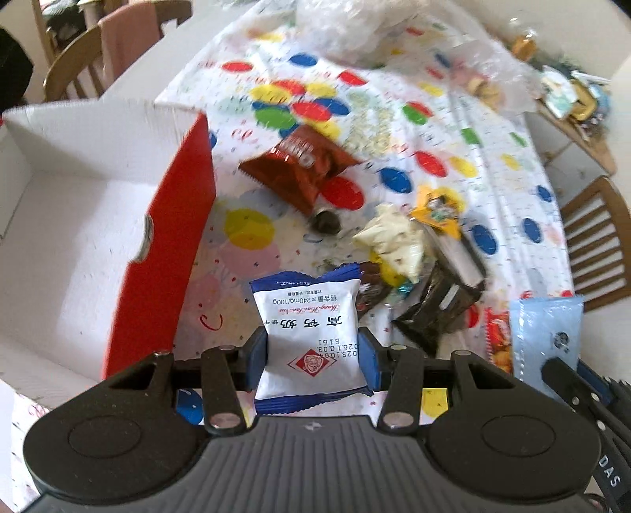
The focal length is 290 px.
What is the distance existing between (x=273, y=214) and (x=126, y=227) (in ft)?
0.494

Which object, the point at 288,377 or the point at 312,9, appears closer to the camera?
the point at 288,377

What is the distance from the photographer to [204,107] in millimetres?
326

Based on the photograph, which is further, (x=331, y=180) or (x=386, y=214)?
(x=331, y=180)

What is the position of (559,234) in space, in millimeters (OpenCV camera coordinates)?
(429, -49, 379)

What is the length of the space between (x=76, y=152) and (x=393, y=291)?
360 millimetres

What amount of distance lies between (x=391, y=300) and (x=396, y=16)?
0.436m

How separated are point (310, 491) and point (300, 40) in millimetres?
576

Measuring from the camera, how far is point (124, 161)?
0.774ft

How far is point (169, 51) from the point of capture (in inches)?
14.78

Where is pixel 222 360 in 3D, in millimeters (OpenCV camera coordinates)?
(-29, 32, 90)

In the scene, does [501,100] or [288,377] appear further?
[501,100]

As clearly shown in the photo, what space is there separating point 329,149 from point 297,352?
0.674ft

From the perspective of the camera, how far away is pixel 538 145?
2.172ft

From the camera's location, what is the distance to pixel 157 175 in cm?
25.4

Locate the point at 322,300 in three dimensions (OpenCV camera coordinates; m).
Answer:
(0.005, 0.018, 0.139)

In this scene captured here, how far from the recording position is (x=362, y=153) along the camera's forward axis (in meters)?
0.342

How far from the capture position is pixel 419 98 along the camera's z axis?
1.389 feet

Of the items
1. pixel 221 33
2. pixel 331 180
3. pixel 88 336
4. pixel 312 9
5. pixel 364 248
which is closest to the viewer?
pixel 88 336

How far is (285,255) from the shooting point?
0.891ft

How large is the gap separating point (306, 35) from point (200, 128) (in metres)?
0.371

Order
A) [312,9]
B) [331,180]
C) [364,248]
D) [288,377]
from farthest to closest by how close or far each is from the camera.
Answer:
1. [312,9]
2. [331,180]
3. [364,248]
4. [288,377]

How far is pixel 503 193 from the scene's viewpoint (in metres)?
0.378
